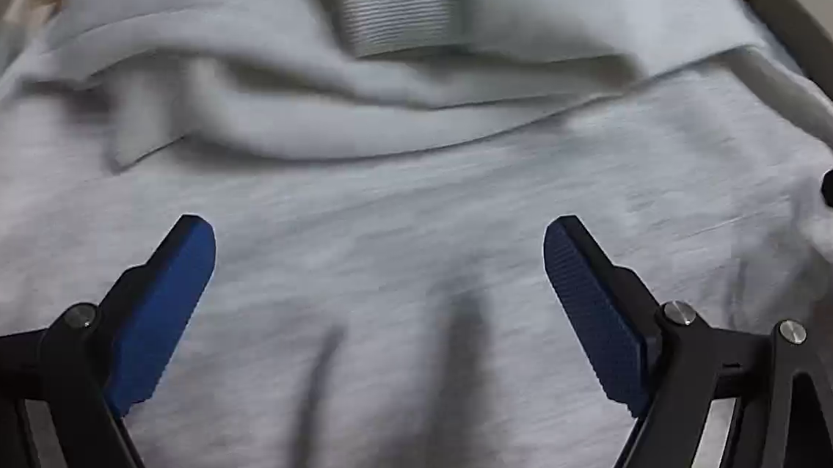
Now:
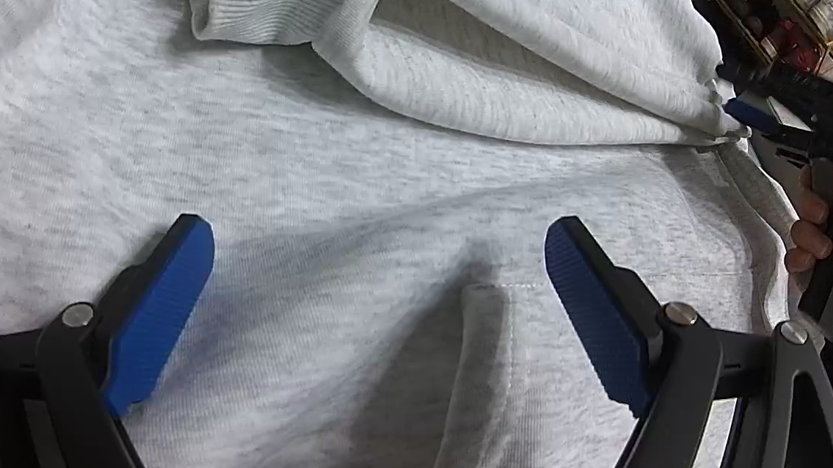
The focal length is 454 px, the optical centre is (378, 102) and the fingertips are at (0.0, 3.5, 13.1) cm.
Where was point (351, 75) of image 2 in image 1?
[238, 145]
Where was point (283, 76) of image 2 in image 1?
[194, 159]
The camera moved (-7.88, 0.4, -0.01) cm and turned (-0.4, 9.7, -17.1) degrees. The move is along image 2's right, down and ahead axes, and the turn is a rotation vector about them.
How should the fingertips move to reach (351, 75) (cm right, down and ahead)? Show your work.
Match in image 1: (238, 145)
Lens distortion: small
Without the rotation = (238, 145) rotated by (0.4, -9.7, 17.1) degrees = (143, 87)
Shift in x = 143 - 351 = -208 px
Pixels from centre = 143 - 378 = -235 px
Depth = (focal length × move right - pixels from centre × move ahead) / shift = (454 × (-7.88) - (-235) × (-0.01)) / (-208) = (-3577.52 - 2.35) / (-208) = -3579.87 / (-208) = 17.2 cm
Right of the camera = (x - centre x) × depth / focal length = (351 - 378) × 17.2 / 454 = -1.0 cm
Down from the camera = (y - centre y) × depth / focal length = (75 - 102) × 17.2 / 454 = -1.0 cm
Offset = (right, down, depth) - fingertips = (-1.0, -1.0, 17.2) - (0.0, 3.5, 13.1) = (-1.0, -4.5, 4.1) cm
Between the fingers? no
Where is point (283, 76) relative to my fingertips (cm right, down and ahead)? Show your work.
Match in image 1: (194, 159)
Lens distortion: small
Without the rotation = (194, 159) rotated by (0.4, -9.7, 17.1) degrees = (89, 87)
Shift in x = 89 - 283 = -194 px
Pixels from centre = 89 - 378 = -289 px
Depth = (focal length × move right - pixels from centre × move ahead) / shift = (454 × (-7.88) - (-289) × (-0.01)) / (-194) = (-3577.52 - 2.89) / (-194) = -3580.41 / (-194) = 18.5 cm
Right of the camera = (x - centre x) × depth / focal length = (283 - 378) × 18.5 / 454 = -3.9 cm
Down from the camera = (y - centre y) × depth / focal length = (76 - 102) × 18.5 / 454 = -1.1 cm
Offset = (right, down, depth) - fingertips = (-3.9, -1.1, 18.5) - (0.0, 3.5, 13.1) = (-3.9, -4.6, 5.4) cm
Between the fingers? no
